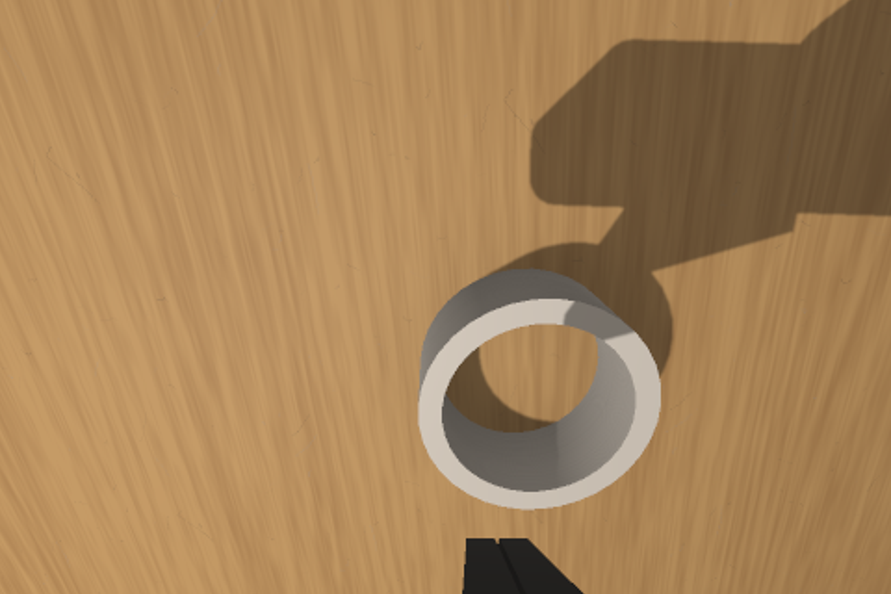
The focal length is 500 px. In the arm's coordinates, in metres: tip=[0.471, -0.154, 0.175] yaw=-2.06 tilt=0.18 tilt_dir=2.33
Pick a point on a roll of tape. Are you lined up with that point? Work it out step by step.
Roll of tape: at (563, 444)
Going straight down, the gripper lands at: (460, 335)
Offset right in the picture ≈ 0.050 m
Offset up in the picture ≈ -0.046 m
Picture right, in the arm's axes = (cos(yaw), sin(yaw)) = (cos(-2.06), sin(-2.06)) = (-0.470, -0.883)
Picture up, in the arm's axes = (-sin(yaw), cos(yaw)) = (0.883, -0.470)
Move = offset right * picture right + offset up * picture up = 0.050 * (-0.470, -0.883) + (-0.046) * (0.883, -0.470) = (-0.064, -0.023) m
Target = tip + move = (0.471, -0.154) + (-0.064, -0.023) = (0.407, -0.177) m
Distance to move = sqrt((-0.064)^2 + (-0.023)^2) = 0.068 m
Lined up (within 0.02 m)? 0.068 >= 0.02, so no
